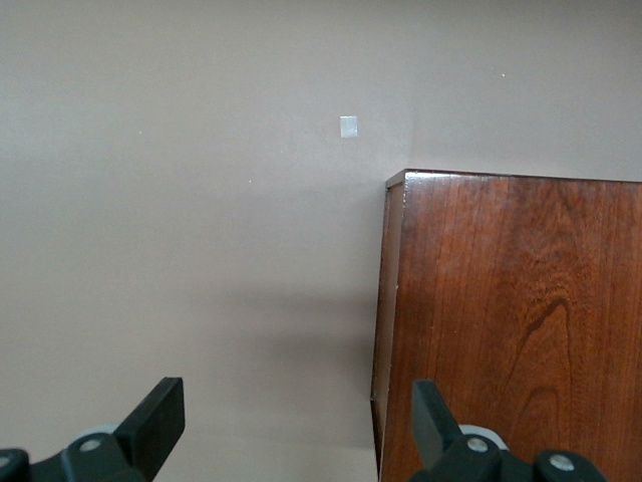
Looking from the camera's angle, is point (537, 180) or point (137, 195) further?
point (137, 195)

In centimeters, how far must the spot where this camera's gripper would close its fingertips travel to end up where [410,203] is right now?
24.3

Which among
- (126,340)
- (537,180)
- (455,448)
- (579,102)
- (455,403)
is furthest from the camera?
(126,340)

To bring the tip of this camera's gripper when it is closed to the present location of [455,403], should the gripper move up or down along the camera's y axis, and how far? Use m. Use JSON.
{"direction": "down", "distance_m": 0.094}

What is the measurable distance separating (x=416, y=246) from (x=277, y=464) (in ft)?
1.522

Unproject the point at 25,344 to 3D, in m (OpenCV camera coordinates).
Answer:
(-0.484, 0.161, 0.625)

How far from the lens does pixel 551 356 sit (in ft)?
1.225

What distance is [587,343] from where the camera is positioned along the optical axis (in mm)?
370

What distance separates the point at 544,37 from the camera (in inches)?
21.12

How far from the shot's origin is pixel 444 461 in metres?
0.101

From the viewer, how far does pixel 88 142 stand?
58.5 cm

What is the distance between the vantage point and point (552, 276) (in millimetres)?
365

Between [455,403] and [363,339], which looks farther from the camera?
[363,339]

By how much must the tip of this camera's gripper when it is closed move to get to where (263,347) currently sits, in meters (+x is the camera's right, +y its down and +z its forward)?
(-0.084, 0.097, 0.439)

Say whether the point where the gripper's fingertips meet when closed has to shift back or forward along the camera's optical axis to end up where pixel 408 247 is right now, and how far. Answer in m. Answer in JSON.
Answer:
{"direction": "forward", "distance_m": 0.205}

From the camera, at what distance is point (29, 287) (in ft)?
2.016

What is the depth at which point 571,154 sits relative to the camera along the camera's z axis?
0.552 meters

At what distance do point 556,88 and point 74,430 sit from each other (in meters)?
0.911

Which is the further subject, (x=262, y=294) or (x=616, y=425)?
(x=262, y=294)

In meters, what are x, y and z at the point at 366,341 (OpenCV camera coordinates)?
(0.065, 0.147, 0.593)

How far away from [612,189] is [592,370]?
17.3 centimetres

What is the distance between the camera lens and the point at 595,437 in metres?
0.380

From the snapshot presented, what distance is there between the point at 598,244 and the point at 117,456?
0.408 meters

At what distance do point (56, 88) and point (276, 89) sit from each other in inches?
13.12

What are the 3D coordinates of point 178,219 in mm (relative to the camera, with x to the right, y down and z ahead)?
(-222, -40, 590)

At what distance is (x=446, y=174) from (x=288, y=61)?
12.71 inches

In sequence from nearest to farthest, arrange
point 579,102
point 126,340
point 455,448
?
1. point 455,448
2. point 579,102
3. point 126,340
